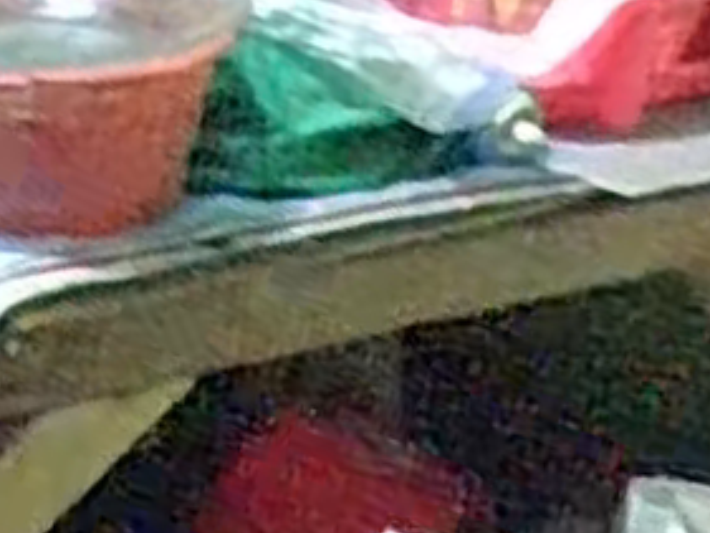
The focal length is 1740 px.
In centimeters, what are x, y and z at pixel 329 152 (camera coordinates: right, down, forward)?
(-1.4, -6.0, 92.6)

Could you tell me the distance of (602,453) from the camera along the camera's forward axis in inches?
48.23

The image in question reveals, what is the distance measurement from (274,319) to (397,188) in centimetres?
9.6

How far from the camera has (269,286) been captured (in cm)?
89.0

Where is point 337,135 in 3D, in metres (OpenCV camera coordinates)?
(-0.010, -0.069, 0.923)

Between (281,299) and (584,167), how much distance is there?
0.665 feet

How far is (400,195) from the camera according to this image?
3.061 ft

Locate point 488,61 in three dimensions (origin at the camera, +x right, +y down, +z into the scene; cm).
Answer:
(7.1, -11.0, 94.9)

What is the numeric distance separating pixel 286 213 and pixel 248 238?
0.092 ft

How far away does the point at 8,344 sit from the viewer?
77.4 cm

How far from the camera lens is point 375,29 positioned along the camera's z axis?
926 mm

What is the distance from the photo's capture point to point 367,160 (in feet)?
3.07

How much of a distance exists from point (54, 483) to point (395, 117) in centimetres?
26.8

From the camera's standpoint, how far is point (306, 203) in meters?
0.89

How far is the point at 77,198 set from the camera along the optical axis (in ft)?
2.73

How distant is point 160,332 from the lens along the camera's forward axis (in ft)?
2.73
